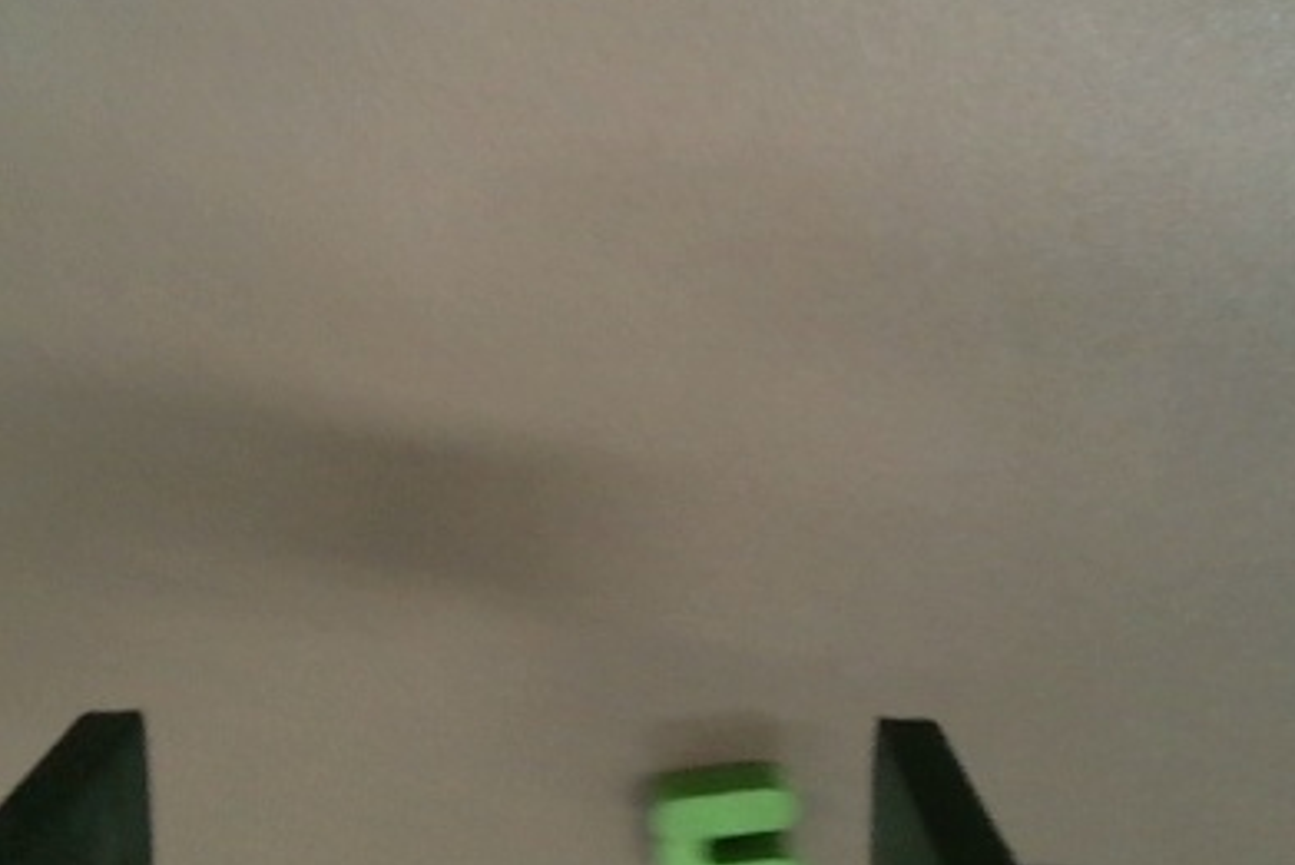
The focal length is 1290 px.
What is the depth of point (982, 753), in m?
0.230
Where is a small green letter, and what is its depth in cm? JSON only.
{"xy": [723, 833], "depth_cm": 22.3}
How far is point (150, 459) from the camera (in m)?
0.216
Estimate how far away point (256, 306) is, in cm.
21.0
